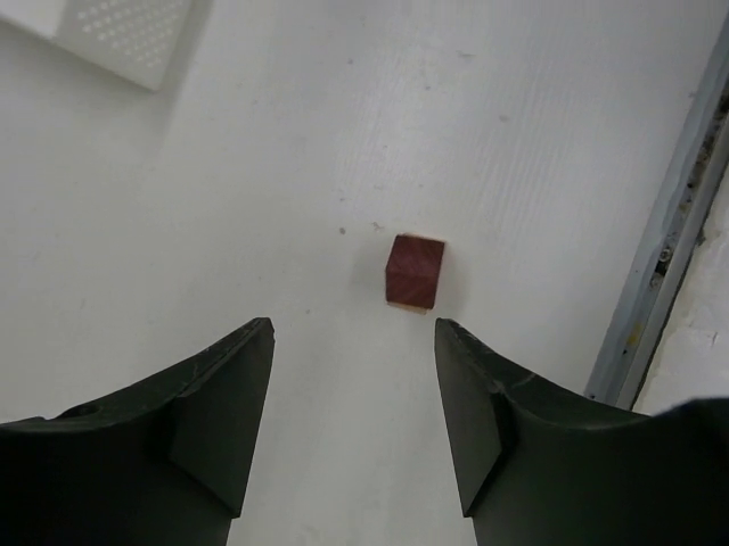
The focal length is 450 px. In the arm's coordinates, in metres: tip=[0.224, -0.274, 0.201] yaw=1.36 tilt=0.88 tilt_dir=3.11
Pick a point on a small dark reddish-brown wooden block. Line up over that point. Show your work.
Small dark reddish-brown wooden block: pixel (416, 256)
Going straight down, the gripper lands at: (400, 300)
Error right in the image ≈ 0.010 m
Error up in the image ≈ 0.026 m
Image right, in the arm's axes = (cos(yaw), sin(yaw)) = (cos(1.36), sin(1.36)) = (0.209, 0.978)
Image up, in the arm's axes = (-sin(yaw), cos(yaw)) = (-0.978, 0.209)
Move = error right × image right + error up × image up = 0.010 × (0.209, 0.978) + 0.026 × (-0.978, 0.209) = (-0.023, 0.015) m
New position = tip + move = (0.224, -0.274) + (-0.023, 0.015) = (0.201, -0.259) m
Length of the move = √((-0.023)² + 0.015²) = 0.027 m
Lined up already (within 0.02 m)? 0.027 ≥ 0.02, so no
